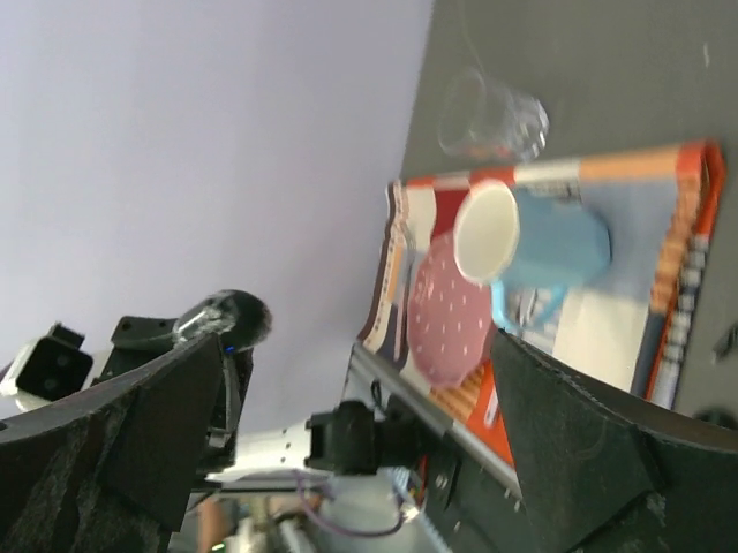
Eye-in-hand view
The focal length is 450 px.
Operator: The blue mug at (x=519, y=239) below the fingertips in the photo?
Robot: no
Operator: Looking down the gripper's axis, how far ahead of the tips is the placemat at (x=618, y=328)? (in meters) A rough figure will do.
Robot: 0.12 m
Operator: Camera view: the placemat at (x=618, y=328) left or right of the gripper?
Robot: right
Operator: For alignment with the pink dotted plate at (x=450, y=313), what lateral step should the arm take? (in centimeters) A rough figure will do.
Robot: right 11 cm
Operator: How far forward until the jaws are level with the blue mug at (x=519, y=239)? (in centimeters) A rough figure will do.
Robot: 15 cm
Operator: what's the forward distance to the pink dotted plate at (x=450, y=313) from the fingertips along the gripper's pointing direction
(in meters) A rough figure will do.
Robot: 0.26 m
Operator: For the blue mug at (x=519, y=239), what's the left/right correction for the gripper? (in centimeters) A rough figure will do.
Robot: right 11 cm
